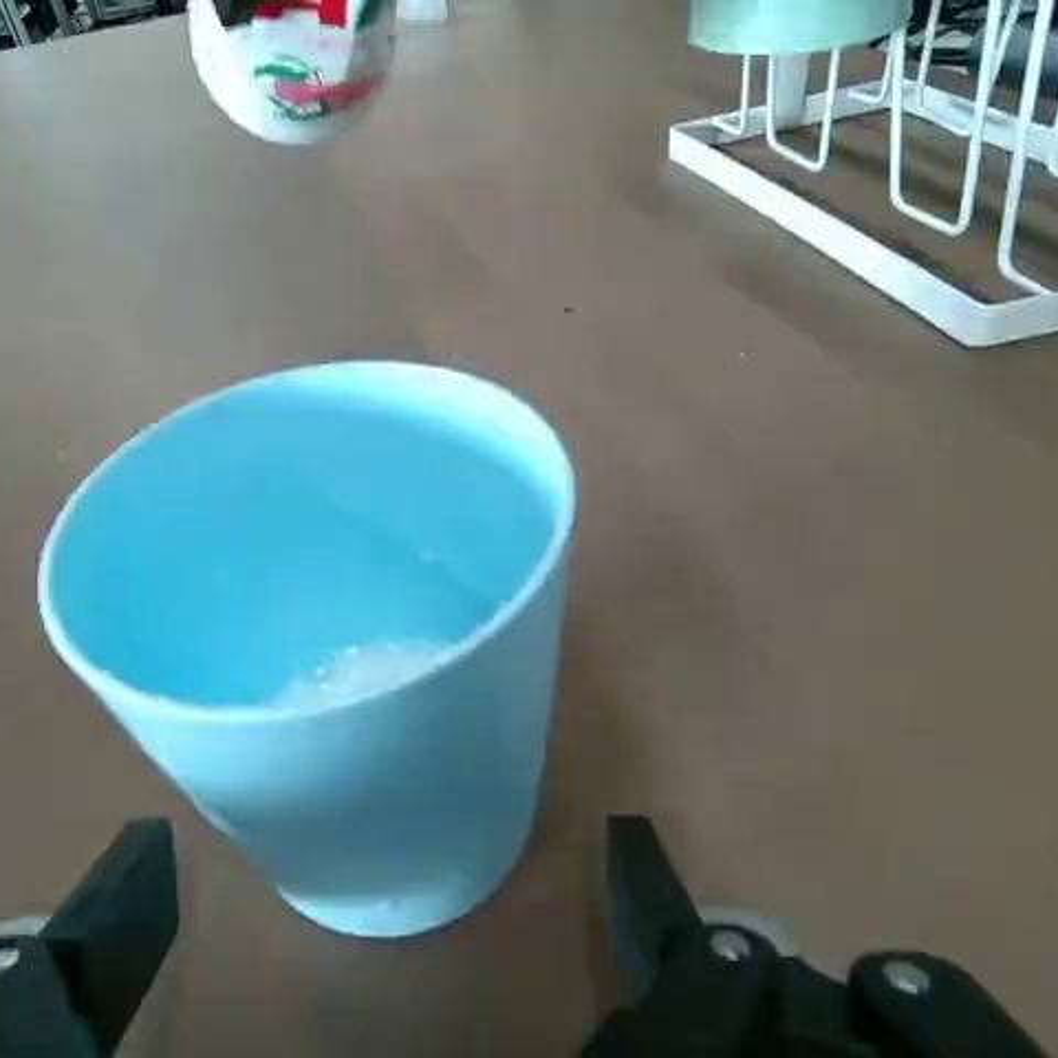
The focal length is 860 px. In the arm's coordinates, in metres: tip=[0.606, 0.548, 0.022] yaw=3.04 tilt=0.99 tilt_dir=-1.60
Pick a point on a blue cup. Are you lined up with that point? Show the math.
Blue cup: pixel (300, 585)
Going straight down, the gripper lands at: (410, 874)
Offset right in the image: about -0.016 m
Offset up in the image: about 0.039 m
Image right, in the arm's axes = (cos(yaw), sin(yaw)) = (cos(3.04), sin(3.04)) = (-0.995, 0.101)
Image up, in the arm's axes = (-sin(yaw), cos(yaw)) = (-0.101, -0.995)
Move = offset right * image right + offset up * image up = -0.016 * (-0.995, 0.101) + 0.039 * (-0.101, -0.995) = (0.012, -0.040) m
New position = tip + move = (0.606, 0.548) + (0.012, -0.040) = (0.618, 0.508) m
Distance to move = sqrt(0.012^2 + (-0.040)^2) = 0.042 m
Lined up (within 0.02 m)? 0.042 >= 0.02, so no
